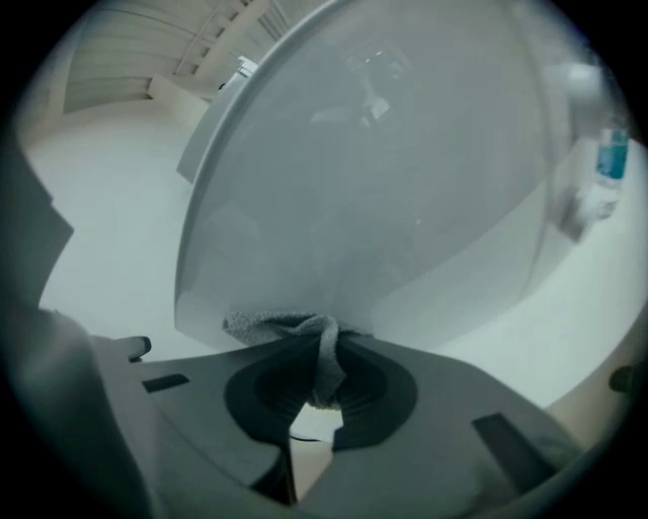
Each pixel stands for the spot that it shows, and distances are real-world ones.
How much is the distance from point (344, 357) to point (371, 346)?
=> 1.8cm
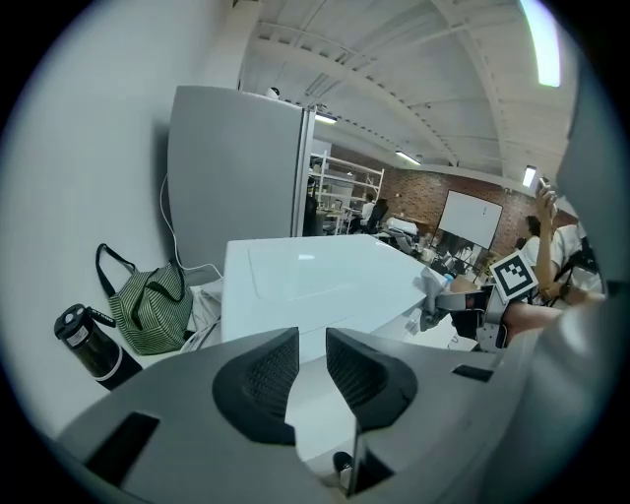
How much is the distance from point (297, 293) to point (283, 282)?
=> 2.8cm
